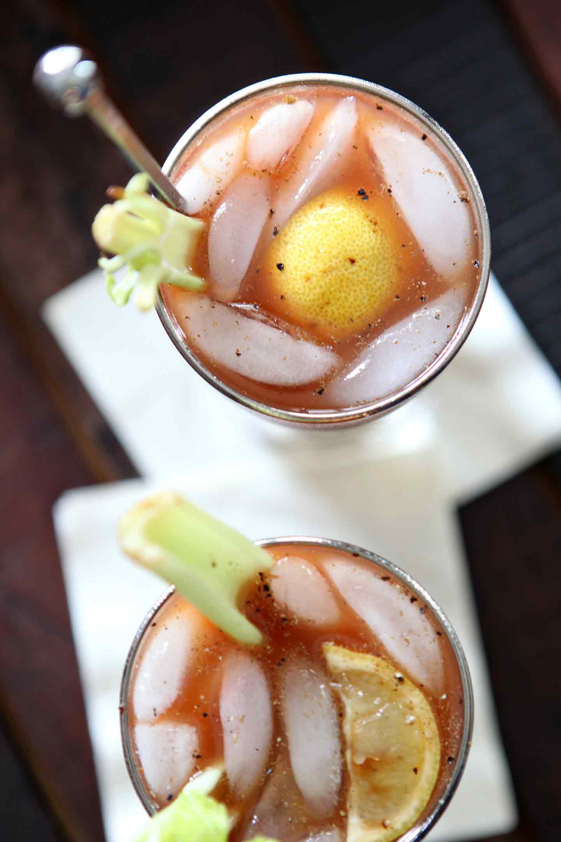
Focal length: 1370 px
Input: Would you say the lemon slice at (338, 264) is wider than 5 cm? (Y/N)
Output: N
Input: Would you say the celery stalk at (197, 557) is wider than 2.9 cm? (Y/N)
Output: N
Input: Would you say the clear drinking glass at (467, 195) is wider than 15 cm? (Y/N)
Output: N
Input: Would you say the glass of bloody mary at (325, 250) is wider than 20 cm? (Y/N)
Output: N
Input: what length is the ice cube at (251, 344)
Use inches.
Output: 1.6
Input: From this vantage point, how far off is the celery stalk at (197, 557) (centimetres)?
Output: 31.3
